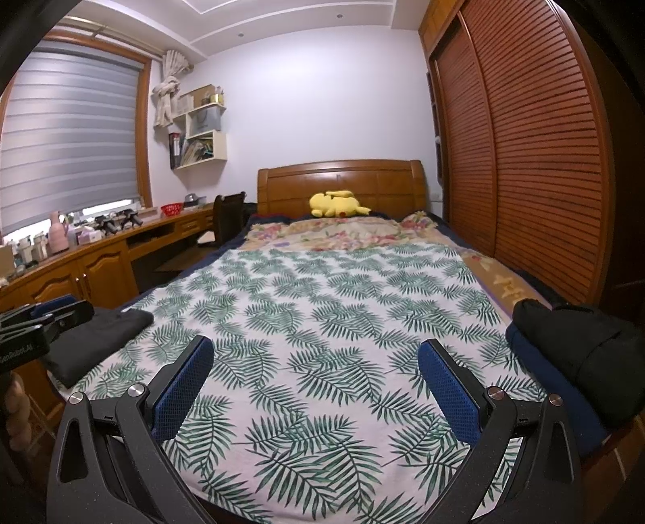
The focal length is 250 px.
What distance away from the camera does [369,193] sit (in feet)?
6.469

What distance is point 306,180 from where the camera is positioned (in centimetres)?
205.9

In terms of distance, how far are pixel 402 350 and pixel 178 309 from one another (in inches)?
26.90

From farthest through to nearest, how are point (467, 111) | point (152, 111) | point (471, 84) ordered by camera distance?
point (152, 111) > point (467, 111) > point (471, 84)

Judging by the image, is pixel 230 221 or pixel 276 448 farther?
pixel 230 221

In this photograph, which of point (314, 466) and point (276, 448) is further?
point (276, 448)

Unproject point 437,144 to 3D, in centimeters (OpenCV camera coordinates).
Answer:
(107.2, -106.4, 178.2)

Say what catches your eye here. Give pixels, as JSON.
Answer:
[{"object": "window blind", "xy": [67, 129]}, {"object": "black garment", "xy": [585, 350]}]

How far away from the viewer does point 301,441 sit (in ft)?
0.958

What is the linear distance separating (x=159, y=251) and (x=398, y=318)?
1.662 m

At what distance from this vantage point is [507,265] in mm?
860

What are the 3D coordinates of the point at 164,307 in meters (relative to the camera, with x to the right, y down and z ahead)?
(-0.527, 0.141, 0.746)

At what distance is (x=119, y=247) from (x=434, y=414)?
1597 millimetres

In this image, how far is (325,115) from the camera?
1.932 meters

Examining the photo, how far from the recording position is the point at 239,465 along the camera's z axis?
0.791ft

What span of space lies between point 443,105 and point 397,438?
1963mm

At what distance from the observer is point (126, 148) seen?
1.461 m

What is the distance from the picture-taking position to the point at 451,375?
0.080 m
